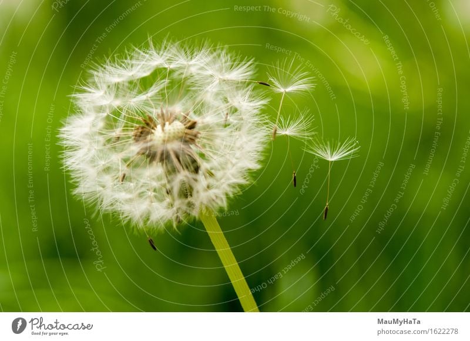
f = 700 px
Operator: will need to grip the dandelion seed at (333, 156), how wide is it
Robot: 1.2 centimetres.
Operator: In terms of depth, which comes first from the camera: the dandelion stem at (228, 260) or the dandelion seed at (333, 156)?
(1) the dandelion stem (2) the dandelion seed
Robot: (1) the dandelion stem
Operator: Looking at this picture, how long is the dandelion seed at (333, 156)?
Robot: 1.8 centimetres.
